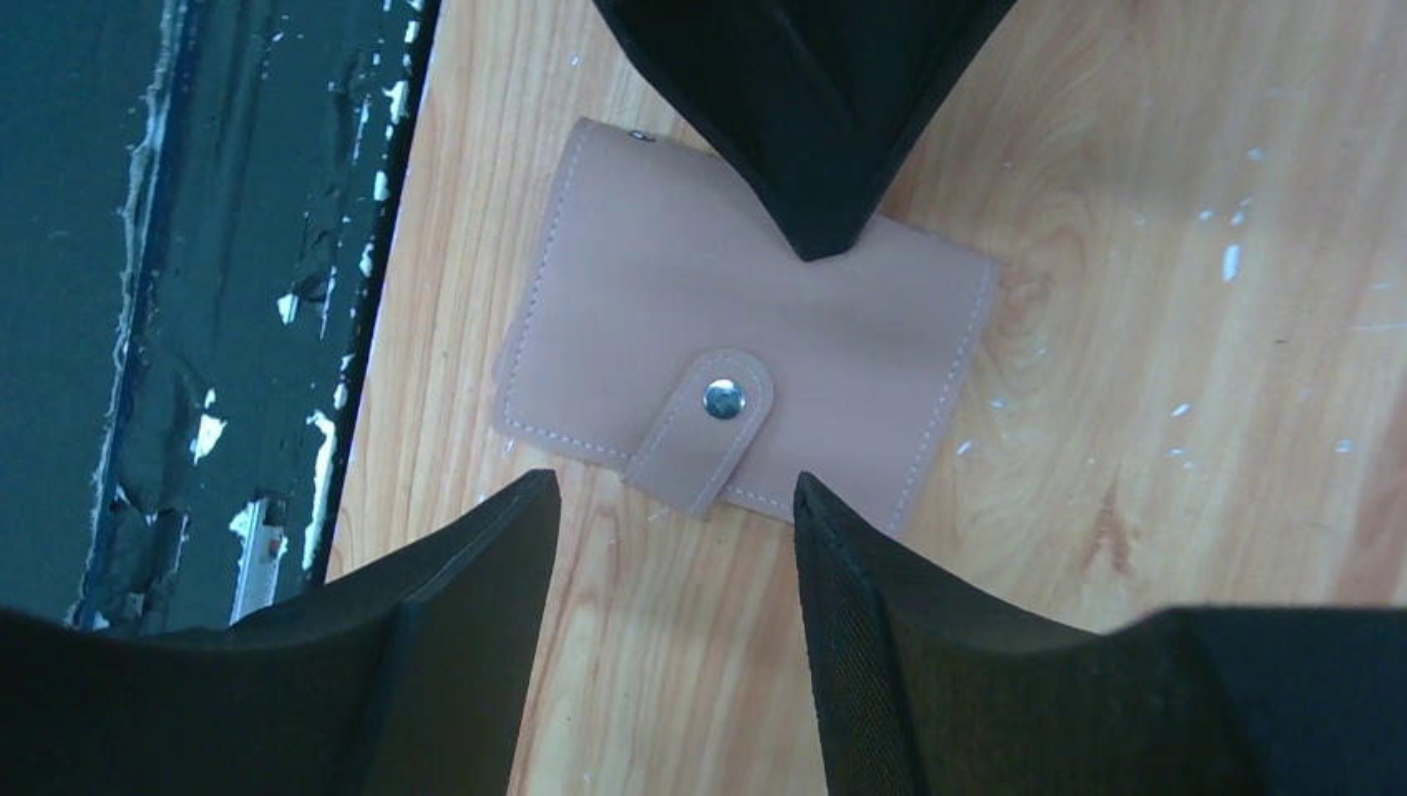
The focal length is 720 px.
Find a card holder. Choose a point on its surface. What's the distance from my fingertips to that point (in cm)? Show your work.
Where the fingertips would meet: at (668, 488), depth ~ 14.9 cm
Card holder: at (715, 365), depth ~ 17.2 cm
Forward = object depth - fingertip depth = 17.2 - 14.9 = 2.3 cm
Right of the fingertips ~ 1.0 cm
Down from the fingertips ~ -2.6 cm
Distance = sqrt(forward**2 + right**2 + down**2) = sqrt(2.3**2 + 1.0**2 + (-2.6)**2) = 3.6 cm
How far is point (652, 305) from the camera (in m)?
0.173
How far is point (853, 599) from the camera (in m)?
0.084
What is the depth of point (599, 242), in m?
0.172
